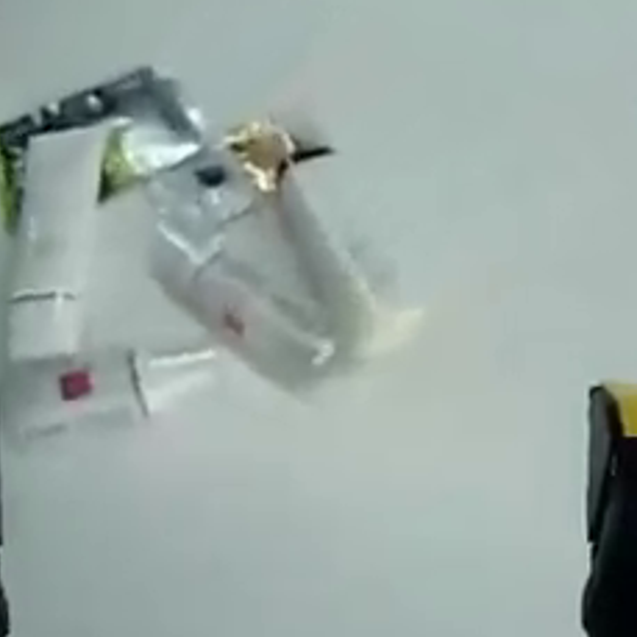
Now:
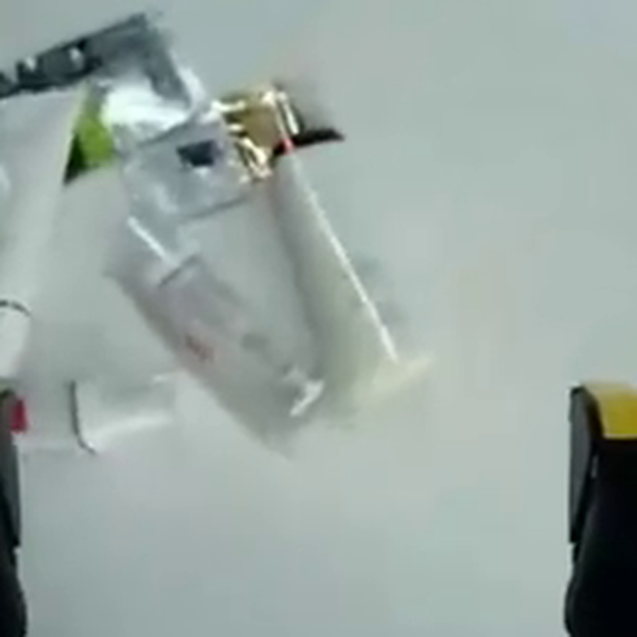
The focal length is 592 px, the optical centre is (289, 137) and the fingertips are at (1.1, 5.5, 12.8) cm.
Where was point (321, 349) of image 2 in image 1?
[330, 321]
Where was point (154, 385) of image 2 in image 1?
[197, 358]
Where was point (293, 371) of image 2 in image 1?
[311, 339]
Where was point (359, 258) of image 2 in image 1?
[358, 245]
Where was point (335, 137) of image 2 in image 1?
[328, 152]
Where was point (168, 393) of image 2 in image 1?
[211, 362]
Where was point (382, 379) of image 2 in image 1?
[386, 343]
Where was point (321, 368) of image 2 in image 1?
[332, 336]
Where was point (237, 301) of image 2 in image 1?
[260, 287]
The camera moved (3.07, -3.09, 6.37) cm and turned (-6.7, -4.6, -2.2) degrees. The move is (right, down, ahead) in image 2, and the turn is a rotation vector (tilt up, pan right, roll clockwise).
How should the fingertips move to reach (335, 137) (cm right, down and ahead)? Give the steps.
In image 1: (328, 152)
Lens distortion: small
Corrected for the turn = (328, 152) rotated by (6.7, 4.6, 2.2) degrees = (377, 85)
Disparity in y = 85 - 137 = -52 px
Pixels from centre = 85 - 137 = -52 px
Depth = (focal length * move down - pixels from centre * move ahead) / disparity = (592 * (-3.09) - (-52) * 6.37) / (-52) = (-1829.28 - (-331.24)) / (-52) = -1498.04 / (-52) = 28.8 cm
Right of the camera = (x - centre x) * depth / focal length = (335 - 289) * 28.8 / 592 = 2.2 cm
Down from the camera = (y - centre y) * depth / focal length = (137 - 137) * 28.8 / 592 = 0.0 cm
Offset = (right, down, depth) - fingertips = (2.2, 0.0, 28.8) - (1.1, 5.5, 12.8) = (1.1, -5.5, 16.0) cm
Would the fingertips close on that exact spot? no
